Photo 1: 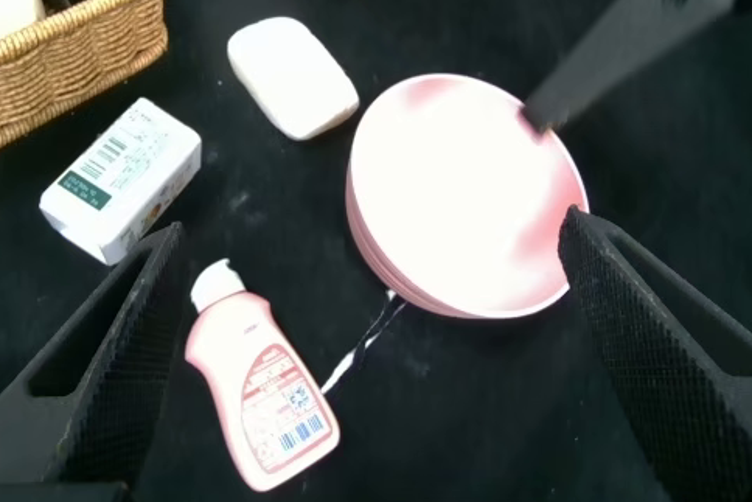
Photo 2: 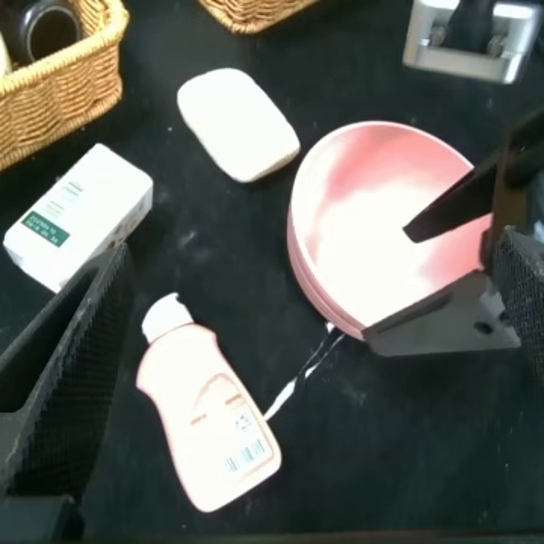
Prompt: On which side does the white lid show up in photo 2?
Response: left

